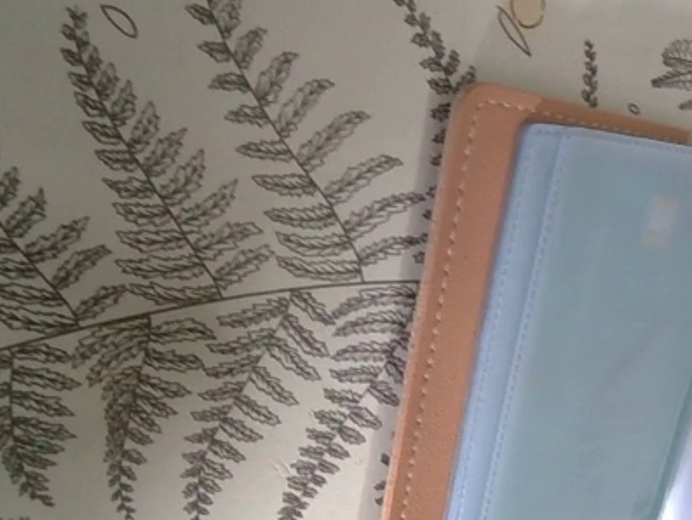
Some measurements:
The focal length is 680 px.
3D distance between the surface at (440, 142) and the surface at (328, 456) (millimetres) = 62
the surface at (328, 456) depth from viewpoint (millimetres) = 128
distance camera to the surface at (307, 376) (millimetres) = 122
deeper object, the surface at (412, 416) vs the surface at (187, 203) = surface at (412, 416)
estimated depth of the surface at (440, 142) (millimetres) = 122
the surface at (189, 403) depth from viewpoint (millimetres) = 115
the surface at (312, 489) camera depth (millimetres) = 129
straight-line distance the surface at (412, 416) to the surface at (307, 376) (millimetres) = 23
